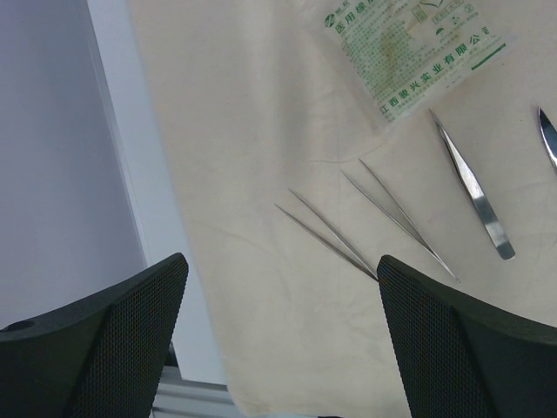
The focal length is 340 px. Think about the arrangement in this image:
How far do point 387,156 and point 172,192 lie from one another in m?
0.19

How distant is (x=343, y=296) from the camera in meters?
0.30

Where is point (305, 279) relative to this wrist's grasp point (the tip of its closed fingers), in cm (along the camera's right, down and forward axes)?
(2.0, 4.1, 15.9)

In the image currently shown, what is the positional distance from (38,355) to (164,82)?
10.29 inches

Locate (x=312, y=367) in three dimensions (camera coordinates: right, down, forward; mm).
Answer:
(28, 157, 340)

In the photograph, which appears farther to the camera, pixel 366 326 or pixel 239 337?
pixel 239 337

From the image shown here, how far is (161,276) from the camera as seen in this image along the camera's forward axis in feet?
0.39

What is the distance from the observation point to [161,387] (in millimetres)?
411

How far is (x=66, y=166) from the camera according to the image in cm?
30.7

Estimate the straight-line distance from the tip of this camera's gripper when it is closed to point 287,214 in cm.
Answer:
14.3

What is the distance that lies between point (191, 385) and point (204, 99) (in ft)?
1.05

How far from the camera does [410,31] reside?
7.99 inches

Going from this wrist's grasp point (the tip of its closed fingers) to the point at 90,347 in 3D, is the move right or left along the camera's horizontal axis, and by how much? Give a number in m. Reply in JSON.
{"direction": "left", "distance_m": 0.042}

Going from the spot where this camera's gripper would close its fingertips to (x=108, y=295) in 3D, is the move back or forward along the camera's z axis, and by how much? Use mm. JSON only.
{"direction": "back", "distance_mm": 55}

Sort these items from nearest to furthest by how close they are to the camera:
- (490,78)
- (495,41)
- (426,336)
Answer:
(426,336) → (495,41) → (490,78)

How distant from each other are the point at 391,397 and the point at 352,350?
0.213 feet

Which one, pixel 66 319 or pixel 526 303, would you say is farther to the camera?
pixel 526 303

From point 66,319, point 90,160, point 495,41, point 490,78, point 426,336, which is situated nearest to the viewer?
point 66,319

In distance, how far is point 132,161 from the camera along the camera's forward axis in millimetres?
313

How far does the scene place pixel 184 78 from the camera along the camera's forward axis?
273 mm

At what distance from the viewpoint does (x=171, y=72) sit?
0.27 m

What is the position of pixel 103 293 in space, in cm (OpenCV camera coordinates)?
(-5.2, 2.3, 9.6)

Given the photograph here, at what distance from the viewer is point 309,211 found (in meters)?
0.28

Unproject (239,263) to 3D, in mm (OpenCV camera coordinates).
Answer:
(-42, 49, 319)

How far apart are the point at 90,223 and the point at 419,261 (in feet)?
1.01

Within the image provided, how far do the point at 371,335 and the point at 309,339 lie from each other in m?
0.06

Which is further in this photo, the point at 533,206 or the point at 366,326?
the point at 366,326
